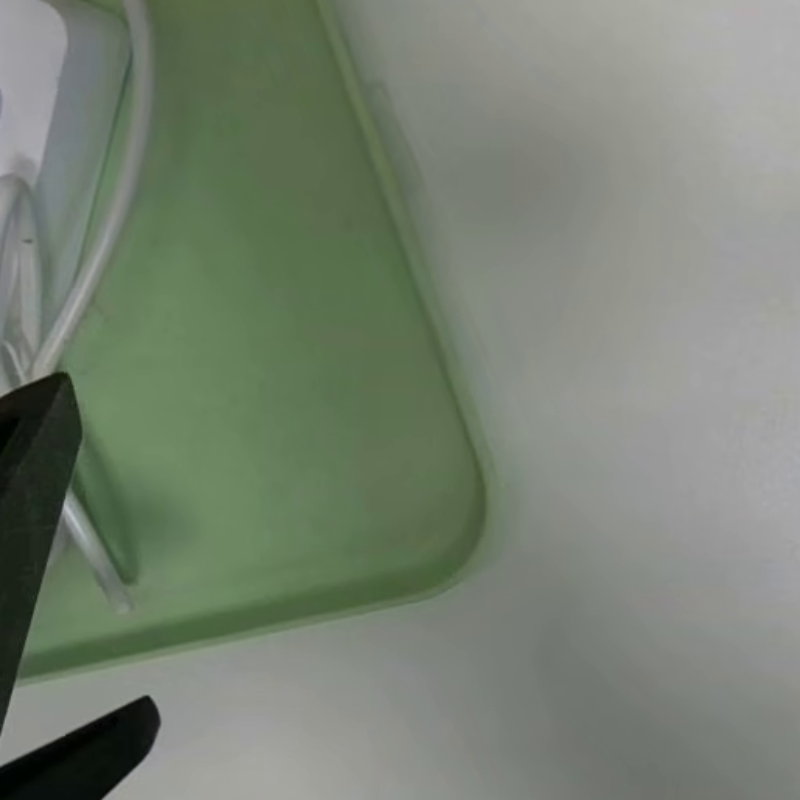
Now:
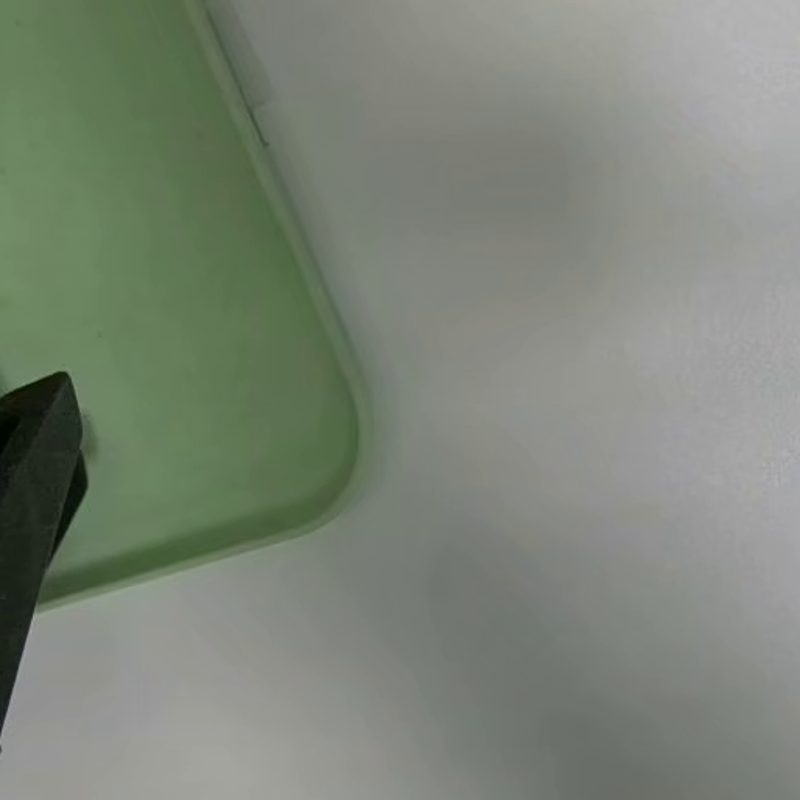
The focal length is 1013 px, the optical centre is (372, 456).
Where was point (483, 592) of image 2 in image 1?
[586, 665]
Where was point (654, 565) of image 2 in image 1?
[754, 651]
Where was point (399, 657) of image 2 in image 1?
[498, 722]
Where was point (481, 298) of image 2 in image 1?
[606, 392]
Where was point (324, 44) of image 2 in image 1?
[475, 154]
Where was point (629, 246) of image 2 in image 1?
[751, 355]
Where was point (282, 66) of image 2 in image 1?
[434, 170]
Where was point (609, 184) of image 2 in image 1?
[736, 297]
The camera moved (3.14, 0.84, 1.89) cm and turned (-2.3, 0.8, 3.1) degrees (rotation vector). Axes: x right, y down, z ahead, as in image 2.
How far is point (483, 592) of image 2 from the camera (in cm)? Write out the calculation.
Same point in image 1: (586, 665)
Lens distortion: small
Without the rotation = (586, 665) rotated by (2.3, -0.8, -3.1) degrees = (580, 611)
Disparity in x = 580 - 483 = 97 px
Pixels from centre = 580 - 372 = 208 px
Depth = (focal length × move right - pixels from centre × move ahead) / disparity = (1013 × 3.14 - 208 × 1.89) / 97 = (3180.82 - 393.12) / 97 = 2787.7 / 97 = 28.7 cm
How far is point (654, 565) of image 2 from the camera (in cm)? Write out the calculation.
Same point in image 1: (754, 651)
Lens distortion: small
Without the rotation = (754, 651) rotated by (2.3, -0.8, -3.1) degrees = (744, 588)
Disparity in x = 744 - 654 = 90 px
Pixels from centre = 744 - 372 = 372 px
Depth = (focal length × move right - pixels from centre × move ahead) / disparity = (1013 × 3.14 - 372 × 1.89) / 90 = (3180.82 - 703.08) / 90 = 2477.74 / 90 = 27.5 cm
